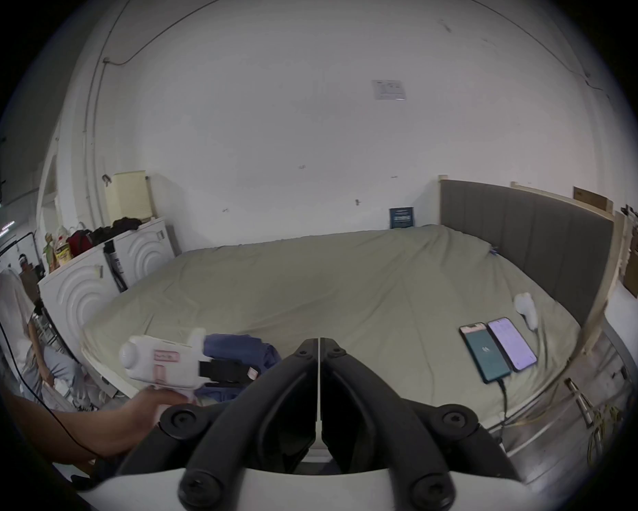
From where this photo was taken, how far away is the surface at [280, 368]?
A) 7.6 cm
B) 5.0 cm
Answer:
A
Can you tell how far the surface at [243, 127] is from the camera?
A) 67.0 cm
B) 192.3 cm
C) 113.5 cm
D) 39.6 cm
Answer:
C
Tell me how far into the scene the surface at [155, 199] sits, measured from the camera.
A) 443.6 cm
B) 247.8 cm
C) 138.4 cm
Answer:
C
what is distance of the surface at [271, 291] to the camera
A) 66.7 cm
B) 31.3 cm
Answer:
A
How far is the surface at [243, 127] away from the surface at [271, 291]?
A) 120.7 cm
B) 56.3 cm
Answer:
A
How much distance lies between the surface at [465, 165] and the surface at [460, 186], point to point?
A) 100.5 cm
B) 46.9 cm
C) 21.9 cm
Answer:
B
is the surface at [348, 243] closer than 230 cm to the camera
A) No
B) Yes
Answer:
B
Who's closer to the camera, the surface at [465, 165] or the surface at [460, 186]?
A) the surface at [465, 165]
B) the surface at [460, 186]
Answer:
B
